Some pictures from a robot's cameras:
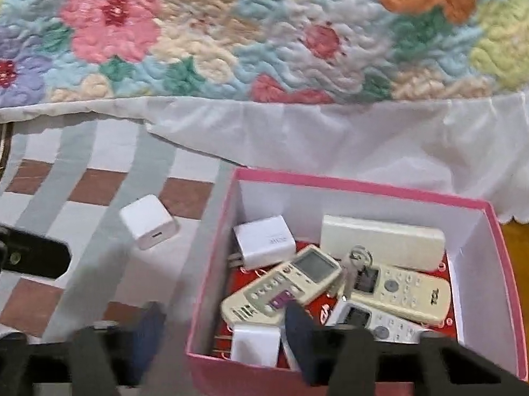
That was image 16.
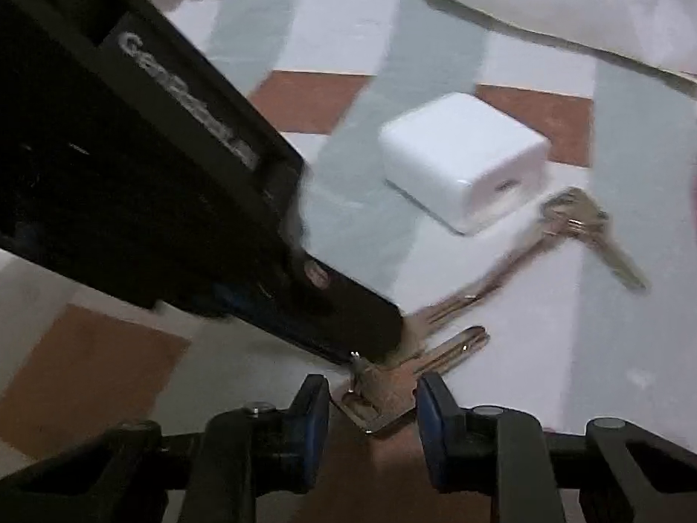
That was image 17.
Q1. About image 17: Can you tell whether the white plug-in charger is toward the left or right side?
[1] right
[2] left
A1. 1

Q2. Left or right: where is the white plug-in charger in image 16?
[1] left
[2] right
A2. 1

